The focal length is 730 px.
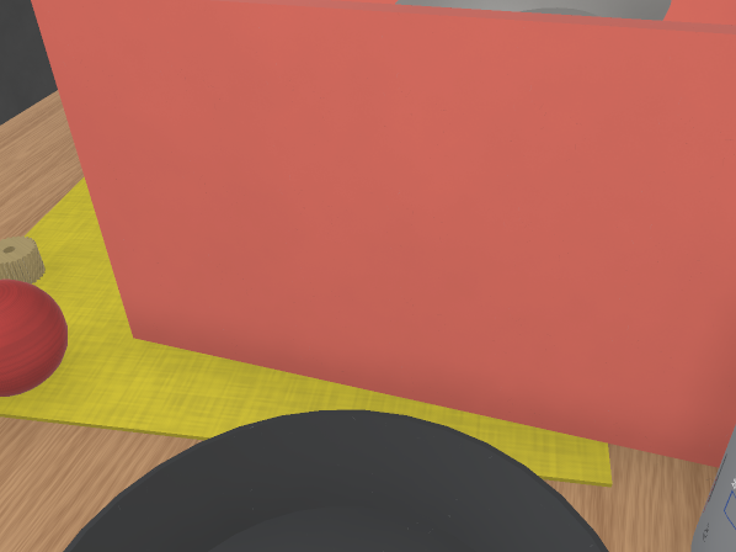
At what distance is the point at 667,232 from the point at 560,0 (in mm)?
140

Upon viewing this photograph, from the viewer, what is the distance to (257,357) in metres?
0.448

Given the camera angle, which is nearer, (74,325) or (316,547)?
(316,547)

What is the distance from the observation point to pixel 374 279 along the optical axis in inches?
14.96

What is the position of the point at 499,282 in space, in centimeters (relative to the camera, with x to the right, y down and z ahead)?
(6.4, 0.3, 35.5)

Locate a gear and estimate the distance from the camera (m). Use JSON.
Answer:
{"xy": [14, 260], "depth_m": 0.516}

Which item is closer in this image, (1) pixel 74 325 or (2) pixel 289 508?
(2) pixel 289 508

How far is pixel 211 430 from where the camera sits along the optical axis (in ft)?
1.345

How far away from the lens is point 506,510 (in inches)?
13.05

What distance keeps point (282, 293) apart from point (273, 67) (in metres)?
0.131

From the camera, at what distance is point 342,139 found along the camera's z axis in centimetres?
33.8

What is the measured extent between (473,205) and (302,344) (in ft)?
0.480

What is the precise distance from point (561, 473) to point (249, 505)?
0.527 ft

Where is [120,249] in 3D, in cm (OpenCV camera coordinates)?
(-14.7, -1.6, 43.3)

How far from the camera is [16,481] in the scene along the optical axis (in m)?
0.390

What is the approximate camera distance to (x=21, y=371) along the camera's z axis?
0.410 metres

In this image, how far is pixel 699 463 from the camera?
382mm

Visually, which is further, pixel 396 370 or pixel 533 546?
pixel 396 370
